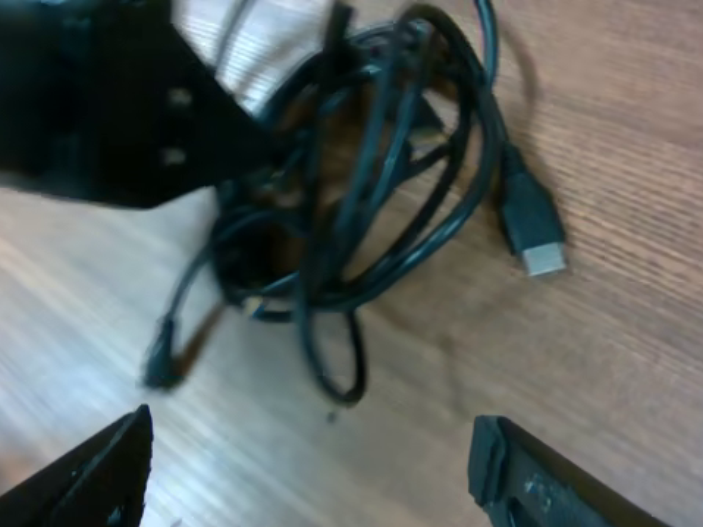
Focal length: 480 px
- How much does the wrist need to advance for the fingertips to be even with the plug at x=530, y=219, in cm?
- 10.3 cm
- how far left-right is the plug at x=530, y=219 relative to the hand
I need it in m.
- 0.082 m to the right
